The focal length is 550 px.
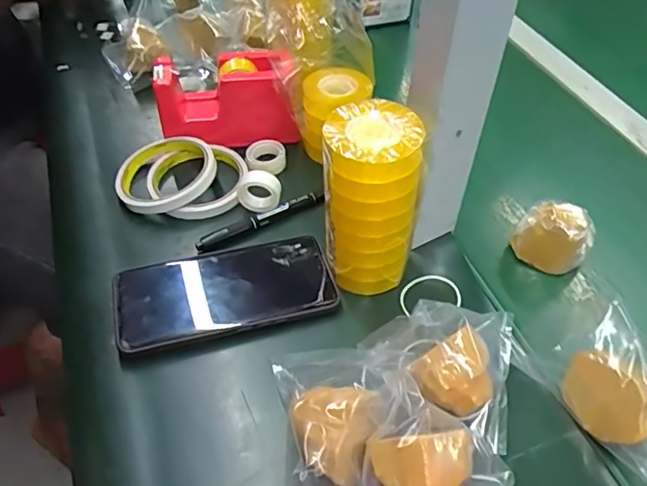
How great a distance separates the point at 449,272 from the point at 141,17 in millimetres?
427

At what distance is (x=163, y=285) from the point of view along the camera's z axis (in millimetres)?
403

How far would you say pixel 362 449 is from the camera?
1.025ft

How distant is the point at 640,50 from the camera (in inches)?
27.50

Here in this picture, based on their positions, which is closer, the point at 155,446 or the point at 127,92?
the point at 155,446

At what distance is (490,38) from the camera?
31.3cm

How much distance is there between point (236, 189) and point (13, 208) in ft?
1.132

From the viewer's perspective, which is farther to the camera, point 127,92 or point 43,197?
point 43,197

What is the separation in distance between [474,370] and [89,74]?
0.496m

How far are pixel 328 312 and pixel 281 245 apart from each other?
0.068m

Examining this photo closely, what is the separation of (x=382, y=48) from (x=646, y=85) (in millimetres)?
337

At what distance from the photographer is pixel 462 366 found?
13.46 inches

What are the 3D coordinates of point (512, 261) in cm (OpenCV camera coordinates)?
(16.0, 1.6, 46.4)

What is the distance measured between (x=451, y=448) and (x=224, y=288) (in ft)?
0.637

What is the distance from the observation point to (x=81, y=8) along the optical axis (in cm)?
62.4

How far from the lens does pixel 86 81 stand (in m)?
0.585

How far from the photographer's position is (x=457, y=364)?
1.093 feet

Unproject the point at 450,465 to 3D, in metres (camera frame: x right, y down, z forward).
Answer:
(0.071, 0.125, 0.307)

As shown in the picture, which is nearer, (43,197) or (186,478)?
(186,478)

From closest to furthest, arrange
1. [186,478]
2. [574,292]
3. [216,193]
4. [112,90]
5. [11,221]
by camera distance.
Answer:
[186,478]
[574,292]
[216,193]
[112,90]
[11,221]

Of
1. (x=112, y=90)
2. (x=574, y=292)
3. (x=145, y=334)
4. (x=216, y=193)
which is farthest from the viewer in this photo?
(x=112, y=90)

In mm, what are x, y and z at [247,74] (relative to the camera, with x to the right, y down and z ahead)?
(-67, -147, 479)

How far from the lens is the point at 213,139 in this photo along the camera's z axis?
0.526 meters
